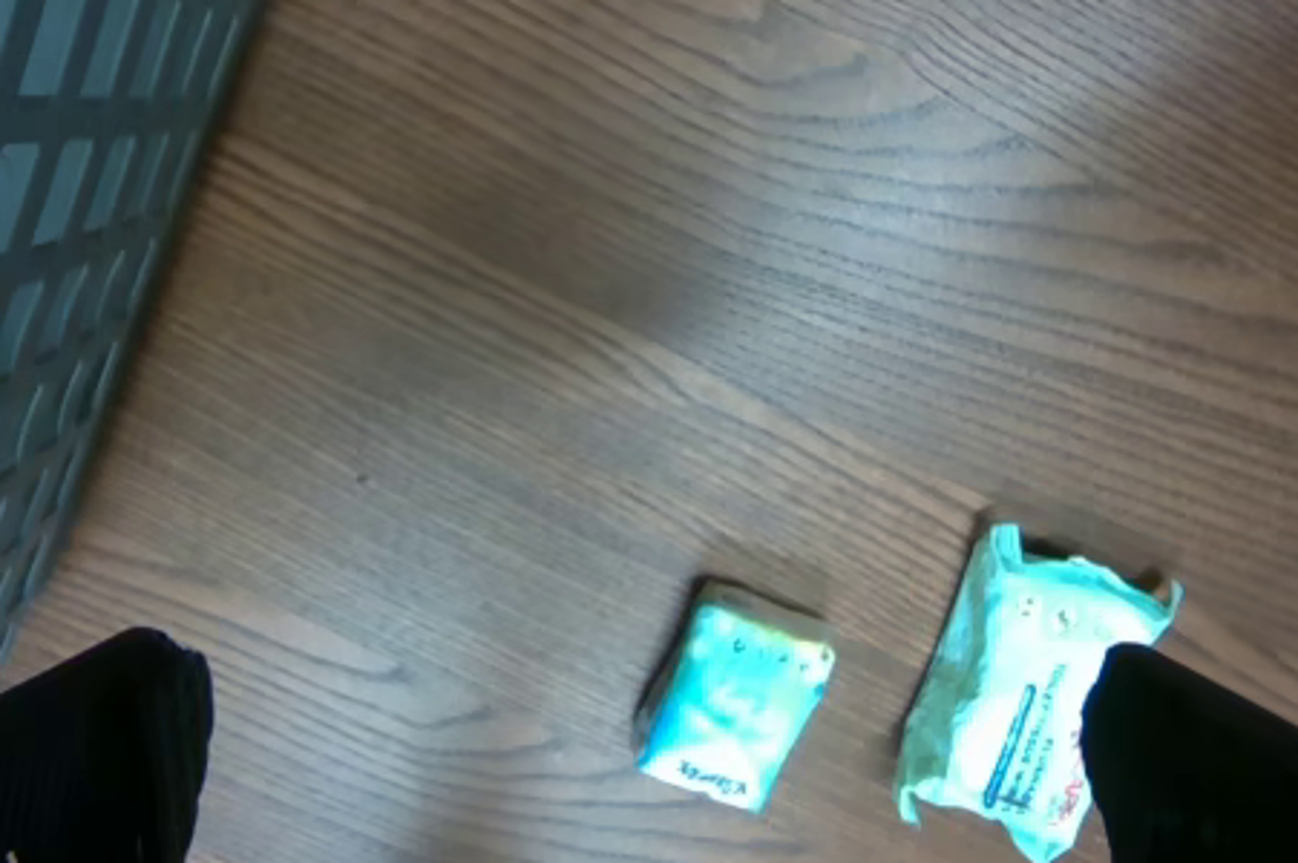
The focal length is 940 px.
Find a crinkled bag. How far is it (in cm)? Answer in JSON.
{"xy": [1046, 611], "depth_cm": 33.5}
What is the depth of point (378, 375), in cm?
34.2
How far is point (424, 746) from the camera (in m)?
0.38
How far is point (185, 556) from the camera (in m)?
0.36
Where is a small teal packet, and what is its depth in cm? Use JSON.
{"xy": [738, 688], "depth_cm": 33.8}
